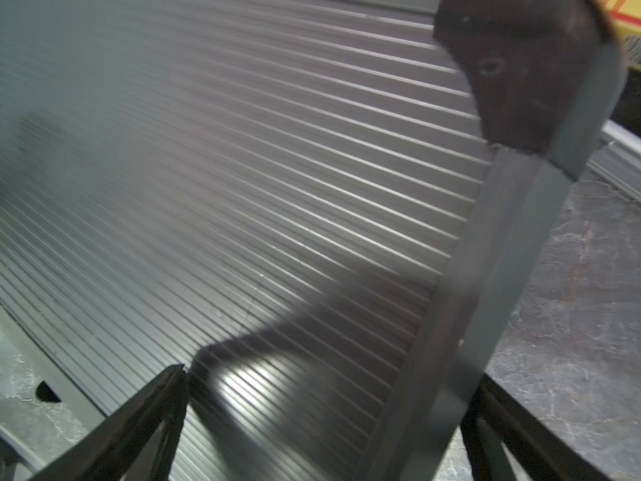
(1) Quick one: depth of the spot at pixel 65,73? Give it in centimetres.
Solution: 13.3 cm
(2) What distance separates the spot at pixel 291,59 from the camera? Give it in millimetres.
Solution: 94 mm
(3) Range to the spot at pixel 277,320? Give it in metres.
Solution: 0.090 m
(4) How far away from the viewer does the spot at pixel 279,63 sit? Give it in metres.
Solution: 0.095 m
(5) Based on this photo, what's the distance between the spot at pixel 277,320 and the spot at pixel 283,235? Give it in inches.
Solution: 1.0 in
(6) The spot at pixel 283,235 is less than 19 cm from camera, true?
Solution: yes
